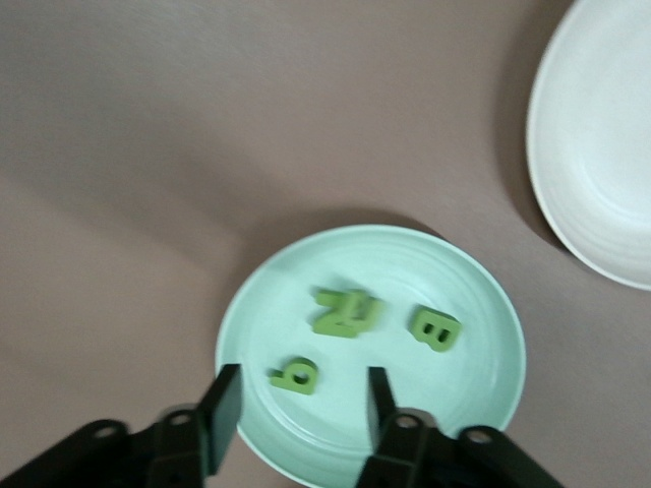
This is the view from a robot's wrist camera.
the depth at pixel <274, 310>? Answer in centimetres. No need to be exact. 26 cm
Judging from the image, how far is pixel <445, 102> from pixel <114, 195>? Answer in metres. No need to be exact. 0.22 m
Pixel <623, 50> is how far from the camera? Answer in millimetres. 219 mm
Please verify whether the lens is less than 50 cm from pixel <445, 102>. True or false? True
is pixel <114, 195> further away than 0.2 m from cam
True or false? True
